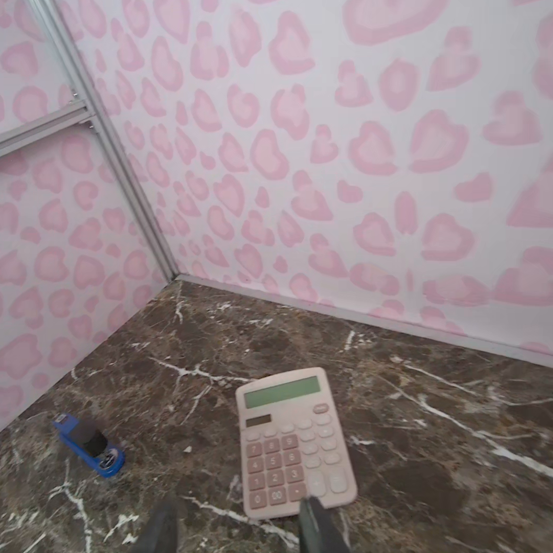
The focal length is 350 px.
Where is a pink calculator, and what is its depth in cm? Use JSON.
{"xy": [295, 460], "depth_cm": 38.8}
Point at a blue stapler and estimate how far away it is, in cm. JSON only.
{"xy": [82, 436], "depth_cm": 47.3}
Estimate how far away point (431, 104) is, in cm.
36.6
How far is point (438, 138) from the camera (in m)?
0.378
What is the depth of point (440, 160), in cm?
38.8
